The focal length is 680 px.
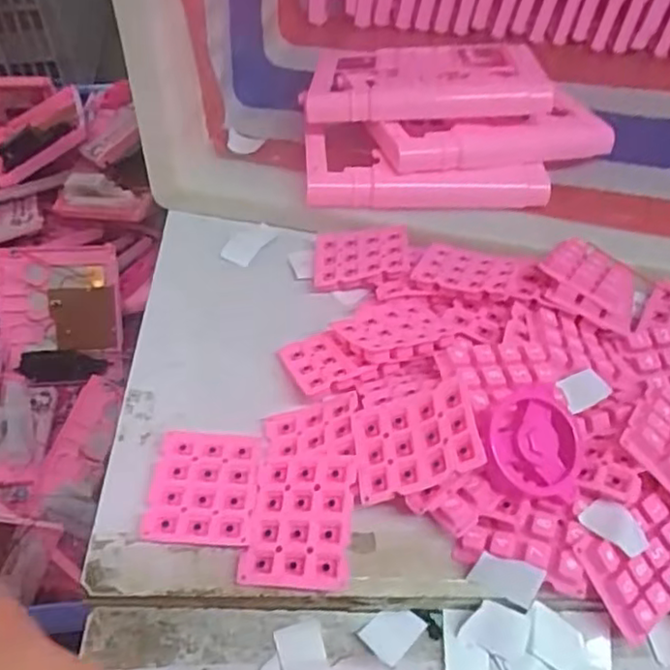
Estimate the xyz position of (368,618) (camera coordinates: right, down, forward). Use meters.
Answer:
(0.015, 0.130, 0.313)

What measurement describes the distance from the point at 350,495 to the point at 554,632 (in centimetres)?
11.1

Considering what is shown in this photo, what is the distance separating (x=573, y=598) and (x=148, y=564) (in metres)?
0.20

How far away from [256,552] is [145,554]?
2.10 inches

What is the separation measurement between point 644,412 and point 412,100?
0.842ft

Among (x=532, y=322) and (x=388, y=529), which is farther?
(x=532, y=322)

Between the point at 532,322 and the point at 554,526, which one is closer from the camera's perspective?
the point at 554,526

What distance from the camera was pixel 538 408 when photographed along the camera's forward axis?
0.32 m

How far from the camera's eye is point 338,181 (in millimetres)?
451

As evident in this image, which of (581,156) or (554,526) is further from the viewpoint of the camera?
(581,156)

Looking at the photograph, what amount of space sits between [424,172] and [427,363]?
142 millimetres

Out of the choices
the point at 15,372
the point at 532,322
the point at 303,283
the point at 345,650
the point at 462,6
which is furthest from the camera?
the point at 15,372

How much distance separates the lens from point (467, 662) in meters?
0.30

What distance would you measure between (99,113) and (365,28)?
425mm

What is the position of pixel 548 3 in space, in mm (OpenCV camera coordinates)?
(188, -292, 600)

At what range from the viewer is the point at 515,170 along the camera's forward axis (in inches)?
18.14

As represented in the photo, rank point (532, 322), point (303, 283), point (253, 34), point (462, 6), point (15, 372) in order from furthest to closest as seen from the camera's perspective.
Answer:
point (15, 372) > point (462, 6) > point (253, 34) > point (303, 283) > point (532, 322)

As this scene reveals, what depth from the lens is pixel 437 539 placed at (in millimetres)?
326

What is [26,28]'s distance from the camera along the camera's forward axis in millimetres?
1479

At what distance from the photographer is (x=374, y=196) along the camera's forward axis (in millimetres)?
450

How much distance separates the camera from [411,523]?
330 mm

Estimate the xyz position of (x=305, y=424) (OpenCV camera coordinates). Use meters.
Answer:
(-0.015, 0.046, 0.352)

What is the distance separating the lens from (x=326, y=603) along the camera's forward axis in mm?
310
